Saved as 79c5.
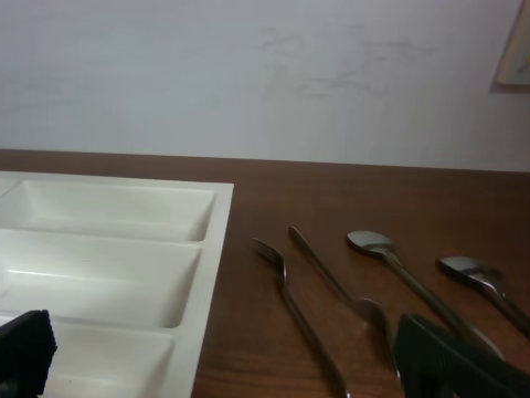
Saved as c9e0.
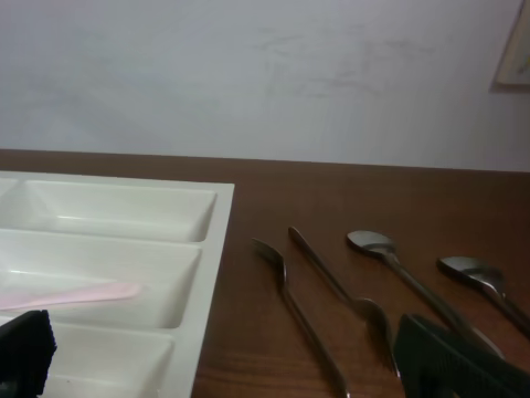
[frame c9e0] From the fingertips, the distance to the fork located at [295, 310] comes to 0.249 metres.
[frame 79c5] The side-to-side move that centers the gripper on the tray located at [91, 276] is 0.131 metres left.
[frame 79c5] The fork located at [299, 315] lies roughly 0.243 metres from the fingertips.
